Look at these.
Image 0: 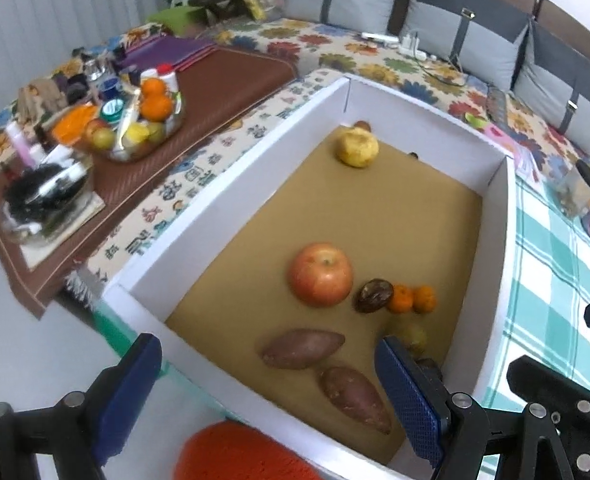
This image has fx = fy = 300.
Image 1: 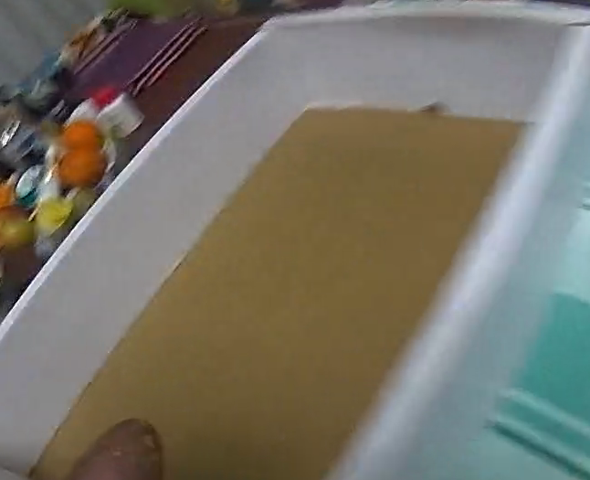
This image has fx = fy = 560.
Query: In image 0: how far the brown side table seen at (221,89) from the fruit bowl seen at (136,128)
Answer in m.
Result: 0.323
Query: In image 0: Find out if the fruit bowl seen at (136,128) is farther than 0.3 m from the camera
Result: Yes.
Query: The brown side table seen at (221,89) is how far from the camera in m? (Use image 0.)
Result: 0.738
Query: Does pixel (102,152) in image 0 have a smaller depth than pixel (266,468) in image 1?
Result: No.
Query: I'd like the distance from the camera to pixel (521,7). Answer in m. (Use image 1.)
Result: 0.367
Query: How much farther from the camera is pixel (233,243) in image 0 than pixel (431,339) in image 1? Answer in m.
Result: 0.148
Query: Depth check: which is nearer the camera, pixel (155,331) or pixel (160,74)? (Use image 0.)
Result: pixel (155,331)
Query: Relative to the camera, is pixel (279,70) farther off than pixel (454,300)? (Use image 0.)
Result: Yes.
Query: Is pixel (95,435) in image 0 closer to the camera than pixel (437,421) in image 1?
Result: Yes.
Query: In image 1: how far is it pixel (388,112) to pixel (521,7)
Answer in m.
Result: 0.170
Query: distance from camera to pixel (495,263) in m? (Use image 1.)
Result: 0.234
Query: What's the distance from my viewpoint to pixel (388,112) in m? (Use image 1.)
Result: 0.505
